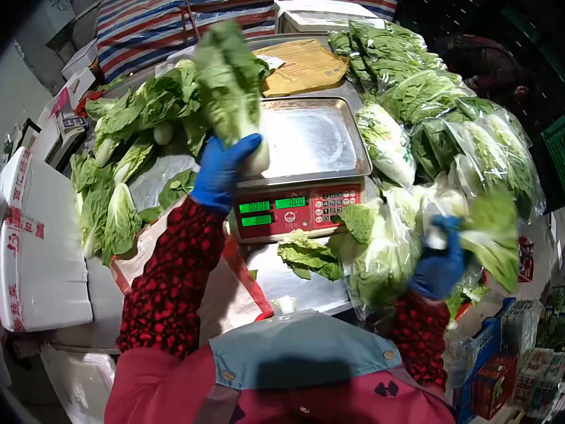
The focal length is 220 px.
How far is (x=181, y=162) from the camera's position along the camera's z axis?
1.826 ft

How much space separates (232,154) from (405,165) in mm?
445

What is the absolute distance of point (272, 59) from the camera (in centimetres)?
68.3

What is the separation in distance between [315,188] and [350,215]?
0.336ft

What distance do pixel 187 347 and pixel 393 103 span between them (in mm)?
709

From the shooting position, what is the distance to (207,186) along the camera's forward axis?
264 mm

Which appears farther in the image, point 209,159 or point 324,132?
point 324,132

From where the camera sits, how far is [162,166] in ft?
1.846

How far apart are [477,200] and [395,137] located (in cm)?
33.8

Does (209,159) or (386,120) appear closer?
(209,159)

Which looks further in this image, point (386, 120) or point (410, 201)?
point (386, 120)

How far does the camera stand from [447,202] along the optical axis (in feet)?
1.141

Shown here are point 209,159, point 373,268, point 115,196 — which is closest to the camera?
point 209,159

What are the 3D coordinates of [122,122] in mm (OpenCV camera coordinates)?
(-429, -247, 429)

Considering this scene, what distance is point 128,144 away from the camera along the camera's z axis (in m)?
0.494

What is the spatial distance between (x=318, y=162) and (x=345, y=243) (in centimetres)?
19.8

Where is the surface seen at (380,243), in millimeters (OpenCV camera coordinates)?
(219, 68, 447)

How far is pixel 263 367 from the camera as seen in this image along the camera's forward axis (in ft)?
0.645

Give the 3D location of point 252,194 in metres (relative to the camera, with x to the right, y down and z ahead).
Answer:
(-0.063, -0.036, 0.456)

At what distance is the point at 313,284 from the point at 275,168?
0.281 m

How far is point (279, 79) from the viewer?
651mm

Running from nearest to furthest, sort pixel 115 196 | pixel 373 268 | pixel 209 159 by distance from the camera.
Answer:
pixel 209 159
pixel 373 268
pixel 115 196

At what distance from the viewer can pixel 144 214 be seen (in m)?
0.513
